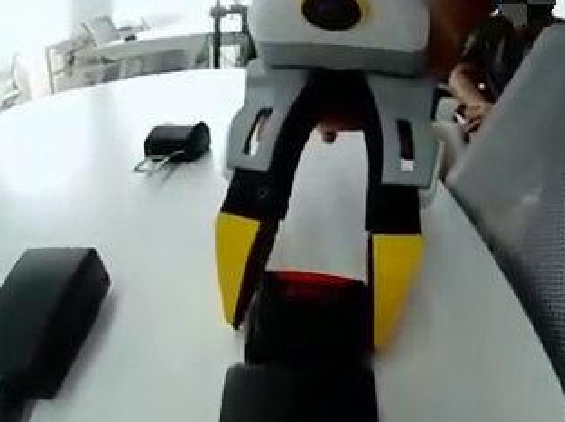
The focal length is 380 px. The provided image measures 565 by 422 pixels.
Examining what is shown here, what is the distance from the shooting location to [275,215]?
17.2 cm

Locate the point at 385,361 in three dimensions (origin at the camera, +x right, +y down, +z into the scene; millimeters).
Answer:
(46, 65, 154)

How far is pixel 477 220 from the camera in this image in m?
0.281

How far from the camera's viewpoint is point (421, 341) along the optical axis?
16.4 centimetres

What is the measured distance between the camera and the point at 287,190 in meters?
0.182

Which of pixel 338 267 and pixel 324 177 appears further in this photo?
pixel 324 177

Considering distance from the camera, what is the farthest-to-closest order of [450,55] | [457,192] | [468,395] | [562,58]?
[457,192]
[562,58]
[450,55]
[468,395]

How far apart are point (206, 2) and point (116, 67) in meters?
1.976

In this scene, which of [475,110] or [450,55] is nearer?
[450,55]

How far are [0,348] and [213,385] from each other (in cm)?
9.9

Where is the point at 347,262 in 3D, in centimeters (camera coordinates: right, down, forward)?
(3.6, 2.8, 21.1)

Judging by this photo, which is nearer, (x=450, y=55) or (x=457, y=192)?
(x=450, y=55)

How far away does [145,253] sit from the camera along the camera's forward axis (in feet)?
0.710

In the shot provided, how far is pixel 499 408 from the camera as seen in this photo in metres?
0.131

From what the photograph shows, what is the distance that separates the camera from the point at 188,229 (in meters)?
0.237

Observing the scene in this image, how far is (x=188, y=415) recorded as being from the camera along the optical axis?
13.0cm

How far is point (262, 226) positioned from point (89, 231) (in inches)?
5.59

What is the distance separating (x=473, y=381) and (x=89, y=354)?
179 mm

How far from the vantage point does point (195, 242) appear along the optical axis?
225mm

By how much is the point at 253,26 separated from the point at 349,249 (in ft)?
0.440

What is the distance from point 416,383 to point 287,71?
6.26 inches

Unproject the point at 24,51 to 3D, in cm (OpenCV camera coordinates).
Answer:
(-283.7, -204.9, 338.6)

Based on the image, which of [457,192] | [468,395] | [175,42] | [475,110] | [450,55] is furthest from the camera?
[175,42]
